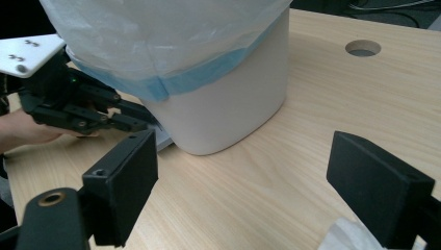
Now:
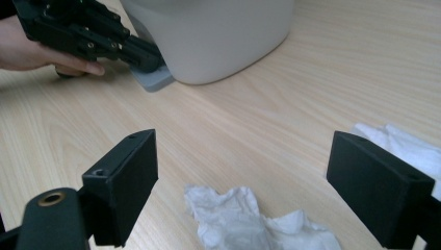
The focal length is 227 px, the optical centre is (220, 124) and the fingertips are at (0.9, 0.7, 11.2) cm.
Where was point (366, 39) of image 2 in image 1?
[357, 107]
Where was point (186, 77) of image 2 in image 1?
[191, 148]
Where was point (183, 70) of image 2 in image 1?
[188, 144]
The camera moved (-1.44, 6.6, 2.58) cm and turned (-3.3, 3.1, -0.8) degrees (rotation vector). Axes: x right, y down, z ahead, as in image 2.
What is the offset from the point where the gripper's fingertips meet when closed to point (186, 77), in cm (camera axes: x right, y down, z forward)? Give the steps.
Same point in image 1: (191, 148)
Lens distortion: small
Without the rotation = (191, 148) rotated by (3.3, -3.1, 0.8) degrees = (178, 134)
Disparity in y = 134 - 77 = 57 px
Pixels from centre = 134 - 124 = 10 px
Depth = (focal length · move down - pixels from centre · move ahead) / disparity = (227 · 6.6 - 10 · 2.58) / 57 = (1498.2 - 25.8) / 57 = 1472.4 / 57 = 25.8 cm
Right of the camera = (x - centre x) · depth / focal length = (186 - 220) · 25.8 / 227 = -3.9 cm
Down from the camera = (y - centre y) · depth / focal length = (77 - 124) · 25.8 / 227 = -5.3 cm
Offset = (right, down, depth) - fingertips = (-3.9, -5.3, 25.8) - (0.9, 0.7, 11.2) = (-4.8, -6.0, 14.6) cm
Between the fingers? no
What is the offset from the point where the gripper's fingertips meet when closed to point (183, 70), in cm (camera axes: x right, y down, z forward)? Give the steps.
Same point in image 1: (188, 144)
Lens distortion: small
Without the rotation = (188, 144) rotated by (3.3, -3.1, 0.8) degrees = (175, 130)
Disparity in y = 130 - 70 = 60 px
Pixels from centre = 130 - 124 = 6 px
Depth = (focal length · move down - pixels from centre · move ahead) / disparity = (227 · 6.6 - 6 · 2.58) / 60 = (1498.2 - 15.48) / 60 = 1482.72 / 60 = 24.7 cm
Right of the camera = (x - centre x) · depth / focal length = (183 - 220) · 24.7 / 227 = -4.0 cm
Down from the camera = (y - centre y) · depth / focal length = (70 - 124) · 24.7 / 227 = -5.9 cm
Offset = (right, down, depth) - fingertips = (-4.0, -5.9, 24.7) - (0.9, 0.7, 11.2) = (-4.9, -6.6, 13.5) cm
Between the fingers? no
